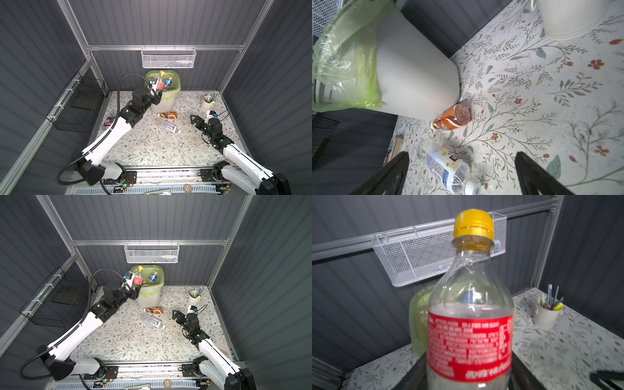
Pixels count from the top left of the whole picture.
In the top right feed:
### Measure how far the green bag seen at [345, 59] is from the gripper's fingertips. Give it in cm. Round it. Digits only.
22

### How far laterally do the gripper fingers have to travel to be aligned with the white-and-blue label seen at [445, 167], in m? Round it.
0.03 to the left

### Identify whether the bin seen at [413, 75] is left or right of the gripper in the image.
left

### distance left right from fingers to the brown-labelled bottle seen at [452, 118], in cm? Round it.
2 to the left

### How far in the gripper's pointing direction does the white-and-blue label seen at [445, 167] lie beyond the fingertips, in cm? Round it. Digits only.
9

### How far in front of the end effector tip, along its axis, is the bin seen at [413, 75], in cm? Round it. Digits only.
19

